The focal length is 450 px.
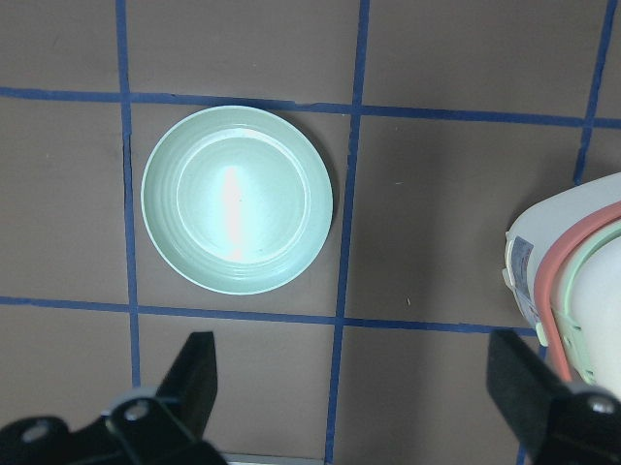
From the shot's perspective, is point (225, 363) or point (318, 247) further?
point (225, 363)

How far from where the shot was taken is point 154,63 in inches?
18.39

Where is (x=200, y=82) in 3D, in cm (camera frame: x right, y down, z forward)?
(-12.0, -15.6, 46.9)

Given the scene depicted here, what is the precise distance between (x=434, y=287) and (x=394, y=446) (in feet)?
0.661

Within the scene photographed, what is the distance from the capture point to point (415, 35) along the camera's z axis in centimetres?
45.8

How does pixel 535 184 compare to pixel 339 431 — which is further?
pixel 339 431

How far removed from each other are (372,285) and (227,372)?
7.78 inches

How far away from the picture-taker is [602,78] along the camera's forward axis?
0.461 m

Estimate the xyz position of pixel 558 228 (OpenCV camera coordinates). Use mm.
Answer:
(205, -3, 377)

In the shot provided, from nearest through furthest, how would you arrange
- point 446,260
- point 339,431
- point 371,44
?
point 371,44 < point 446,260 < point 339,431

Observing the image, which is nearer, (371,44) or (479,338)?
(371,44)

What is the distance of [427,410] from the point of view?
0.528m

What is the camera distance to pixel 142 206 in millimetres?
480

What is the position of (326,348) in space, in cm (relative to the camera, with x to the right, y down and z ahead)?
(1.4, 13.5, 51.7)

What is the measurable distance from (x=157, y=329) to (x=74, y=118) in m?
0.250

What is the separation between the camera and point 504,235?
1.607ft

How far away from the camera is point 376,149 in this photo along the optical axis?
47.8cm

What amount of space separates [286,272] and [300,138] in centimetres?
14.7

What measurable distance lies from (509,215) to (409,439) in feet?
0.942

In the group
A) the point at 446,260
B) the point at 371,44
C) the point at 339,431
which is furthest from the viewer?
the point at 339,431

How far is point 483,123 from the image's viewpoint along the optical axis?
1.546 ft

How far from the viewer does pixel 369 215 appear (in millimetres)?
490

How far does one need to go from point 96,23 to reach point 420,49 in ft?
1.099
